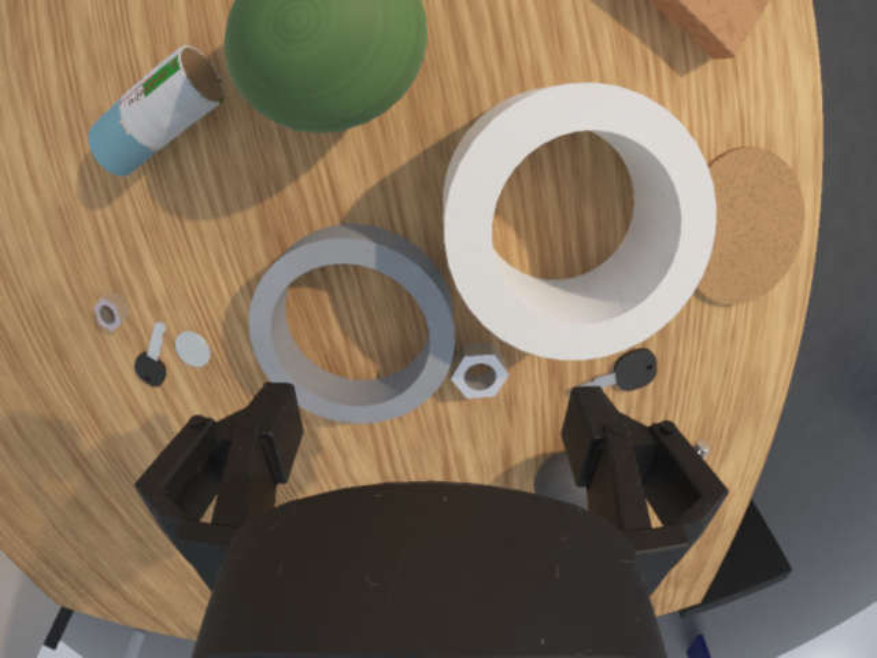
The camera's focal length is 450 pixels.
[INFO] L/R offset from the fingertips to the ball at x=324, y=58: Left: 0.031 m
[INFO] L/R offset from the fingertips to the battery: Left: 0.115 m
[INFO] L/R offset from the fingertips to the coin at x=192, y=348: Left: 0.140 m
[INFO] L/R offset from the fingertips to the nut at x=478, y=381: Right: 0.024 m
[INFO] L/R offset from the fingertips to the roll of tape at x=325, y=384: Left: 0.058 m
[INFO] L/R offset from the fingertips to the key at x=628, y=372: Right: 0.110 m
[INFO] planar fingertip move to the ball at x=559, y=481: Right: 0.071 m, down: 0.108 m
